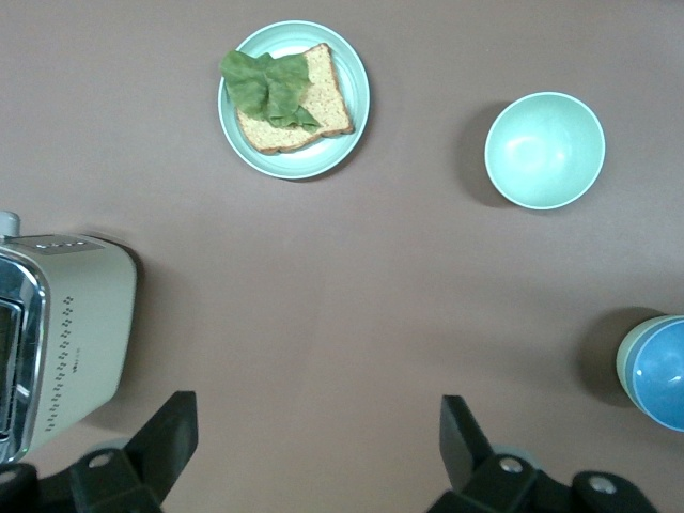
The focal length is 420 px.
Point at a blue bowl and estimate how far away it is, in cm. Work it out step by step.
Position in the image: (654, 370)
Edge pixels: (649, 320), (649, 416)
Span in pixels = 416 - 320 = 96 px
True span ~ 11.2 cm
Depth = focal length * true span / span in pixels = 420 * 11.2 / 96 = 49.0 cm
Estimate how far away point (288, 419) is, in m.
0.605
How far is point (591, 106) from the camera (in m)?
0.518
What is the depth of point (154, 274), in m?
0.604
